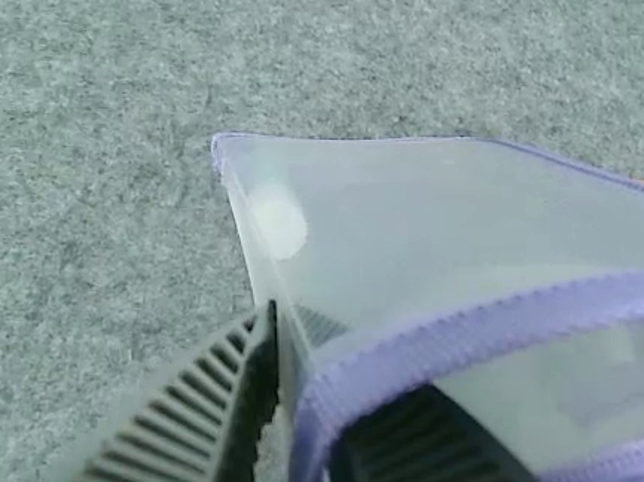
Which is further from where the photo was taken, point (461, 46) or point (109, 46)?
point (461, 46)

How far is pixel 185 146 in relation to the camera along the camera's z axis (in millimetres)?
289

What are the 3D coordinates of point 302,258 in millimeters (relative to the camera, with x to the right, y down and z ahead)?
(-5, 4, 163)

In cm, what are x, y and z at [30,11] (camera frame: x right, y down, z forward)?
(-12.7, -10.0, 29.2)

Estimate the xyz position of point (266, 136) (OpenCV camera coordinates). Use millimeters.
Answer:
(-25, -47, 299)

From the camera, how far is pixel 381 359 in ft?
0.34

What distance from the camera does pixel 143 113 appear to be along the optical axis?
0.29 m

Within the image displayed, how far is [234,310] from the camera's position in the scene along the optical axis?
0.899ft

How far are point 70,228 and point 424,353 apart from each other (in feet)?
0.67

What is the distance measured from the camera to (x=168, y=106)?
0.29 m

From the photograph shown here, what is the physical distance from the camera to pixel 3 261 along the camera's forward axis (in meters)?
0.26

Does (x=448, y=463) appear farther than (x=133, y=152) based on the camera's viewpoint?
No

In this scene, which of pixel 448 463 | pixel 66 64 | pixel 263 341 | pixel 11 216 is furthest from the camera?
pixel 66 64

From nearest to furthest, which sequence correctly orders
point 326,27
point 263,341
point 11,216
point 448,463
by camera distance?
point 448,463 → point 263,341 → point 11,216 → point 326,27

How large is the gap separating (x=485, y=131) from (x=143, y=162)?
161 mm

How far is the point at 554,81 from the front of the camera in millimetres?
341

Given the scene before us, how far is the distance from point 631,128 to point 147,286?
9.91 inches

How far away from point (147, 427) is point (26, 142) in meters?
0.21

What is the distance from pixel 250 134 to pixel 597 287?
0.21 m

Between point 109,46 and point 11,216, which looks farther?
point 109,46

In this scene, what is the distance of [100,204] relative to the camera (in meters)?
0.28

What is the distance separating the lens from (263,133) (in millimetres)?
299
